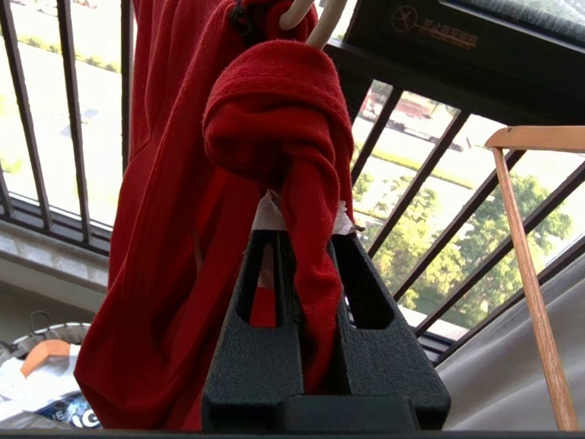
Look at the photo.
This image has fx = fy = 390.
The additional distance from the camera to the point at (92, 256), beyond the point at (440, 238), is 0.260 metres.
The additional distance from the camera to the point at (61, 333), beyond the point at (455, 57), is 0.286 metres.
Measured from the camera, the point at (50, 26) is 0.754 metres away.
The distance from the camera to the point at (407, 178) comes out to 0.823 metres.
distance from the point at (408, 133) to the point at (455, 57) is roughly 0.149 metres
